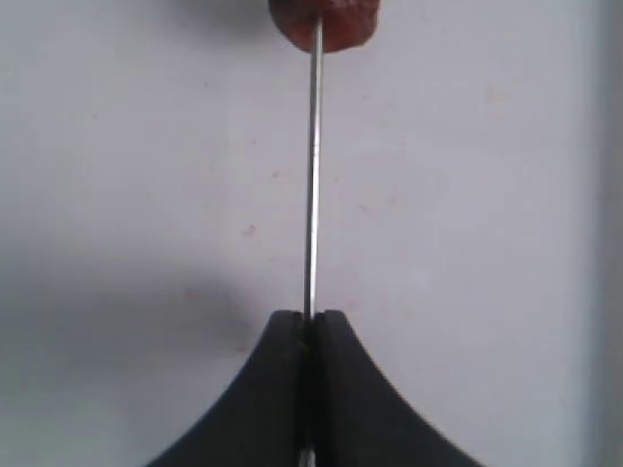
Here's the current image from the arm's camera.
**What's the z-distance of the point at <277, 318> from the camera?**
approx. 11.3 centimetres

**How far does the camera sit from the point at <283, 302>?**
approx. 14.1 centimetres

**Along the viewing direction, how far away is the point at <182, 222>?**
approx. 14.3 centimetres

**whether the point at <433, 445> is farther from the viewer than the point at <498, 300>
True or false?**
false

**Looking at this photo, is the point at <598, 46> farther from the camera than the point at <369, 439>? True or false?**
true

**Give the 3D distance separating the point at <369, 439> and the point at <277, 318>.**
approx. 4.3 centimetres

